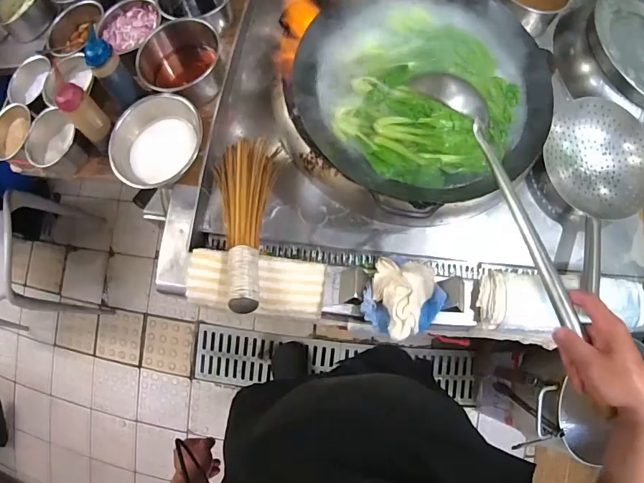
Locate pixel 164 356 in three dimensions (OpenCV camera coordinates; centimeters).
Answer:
(-56.8, 41.1, 148.4)

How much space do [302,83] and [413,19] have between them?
24.8 cm

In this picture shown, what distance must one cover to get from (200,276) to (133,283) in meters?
0.96

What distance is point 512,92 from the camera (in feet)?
2.30

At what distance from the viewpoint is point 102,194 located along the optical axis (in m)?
1.55

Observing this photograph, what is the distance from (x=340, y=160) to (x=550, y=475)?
4.665 ft

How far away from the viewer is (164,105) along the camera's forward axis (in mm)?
722

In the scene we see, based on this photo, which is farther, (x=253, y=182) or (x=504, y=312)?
(x=253, y=182)

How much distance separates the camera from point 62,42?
0.76 m

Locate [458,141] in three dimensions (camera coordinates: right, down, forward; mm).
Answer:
(223, -165, 694)

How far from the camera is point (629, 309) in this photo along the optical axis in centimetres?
64.1

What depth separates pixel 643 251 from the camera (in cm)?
77.4

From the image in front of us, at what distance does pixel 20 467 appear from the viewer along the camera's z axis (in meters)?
1.38

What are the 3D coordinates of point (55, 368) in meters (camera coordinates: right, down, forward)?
(-1.060, 0.502, 1.468)

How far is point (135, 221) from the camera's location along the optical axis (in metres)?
1.54

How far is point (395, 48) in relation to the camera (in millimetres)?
720

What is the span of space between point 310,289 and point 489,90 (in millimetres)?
463

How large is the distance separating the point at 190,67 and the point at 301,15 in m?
0.25

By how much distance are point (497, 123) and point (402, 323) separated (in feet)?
1.24
